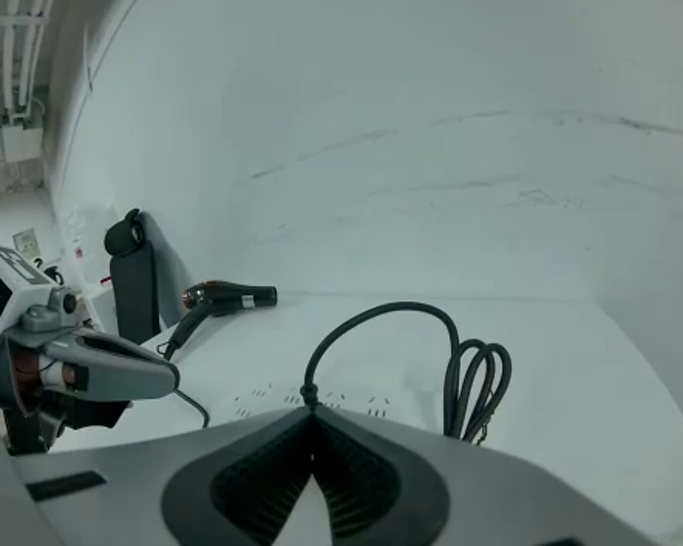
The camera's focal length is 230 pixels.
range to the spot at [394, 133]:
0.380 m
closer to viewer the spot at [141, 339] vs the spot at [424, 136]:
the spot at [424, 136]
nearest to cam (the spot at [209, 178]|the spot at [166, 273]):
the spot at [209, 178]
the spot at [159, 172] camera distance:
0.675 m
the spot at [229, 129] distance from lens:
0.507 m
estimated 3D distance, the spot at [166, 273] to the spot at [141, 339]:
0.307 m
